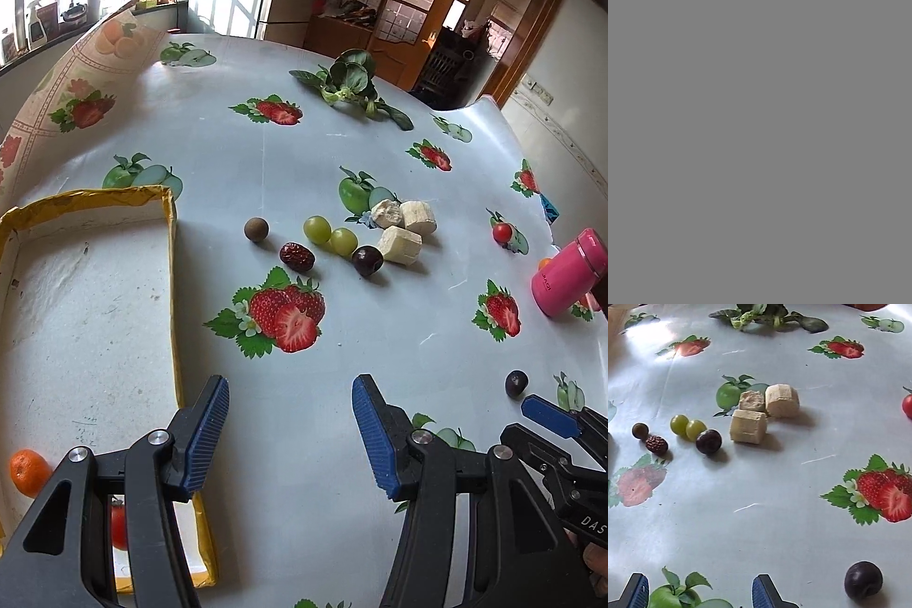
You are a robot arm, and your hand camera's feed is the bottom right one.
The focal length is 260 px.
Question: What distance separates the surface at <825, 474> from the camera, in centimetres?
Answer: 23.4 cm.

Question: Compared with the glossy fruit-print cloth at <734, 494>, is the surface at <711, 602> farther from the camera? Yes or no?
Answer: No.

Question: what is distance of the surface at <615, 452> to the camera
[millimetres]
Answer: 299 mm.

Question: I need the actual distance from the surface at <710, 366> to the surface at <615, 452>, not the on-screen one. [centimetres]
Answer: 18.7 cm.

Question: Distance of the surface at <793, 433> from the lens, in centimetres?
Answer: 27.8 cm.

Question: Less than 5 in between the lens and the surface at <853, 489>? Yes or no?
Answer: No.

